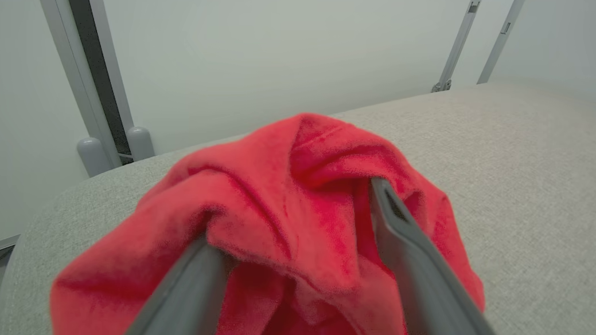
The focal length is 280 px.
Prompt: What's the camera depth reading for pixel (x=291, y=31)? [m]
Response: 0.604 m

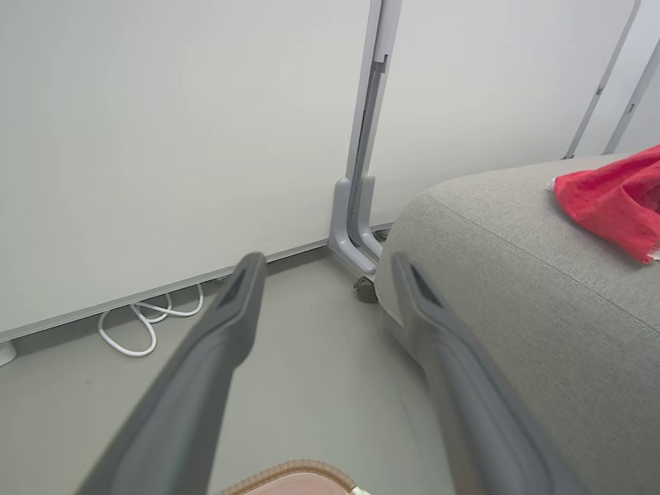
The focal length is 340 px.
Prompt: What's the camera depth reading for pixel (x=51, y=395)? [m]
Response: 0.531 m

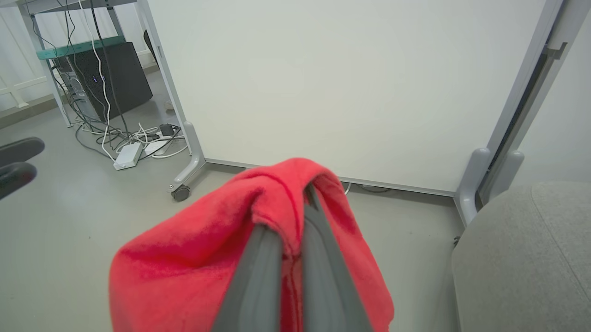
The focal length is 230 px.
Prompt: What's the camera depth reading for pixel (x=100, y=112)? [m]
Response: 1.498 m

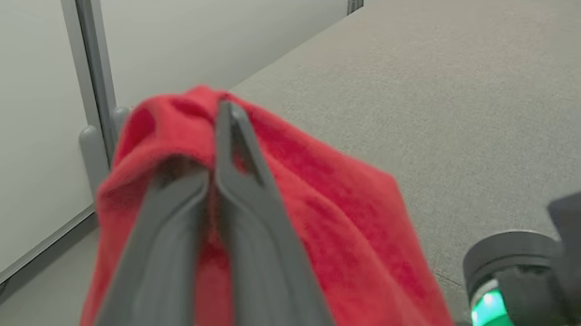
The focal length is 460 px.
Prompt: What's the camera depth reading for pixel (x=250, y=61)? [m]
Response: 1.151 m

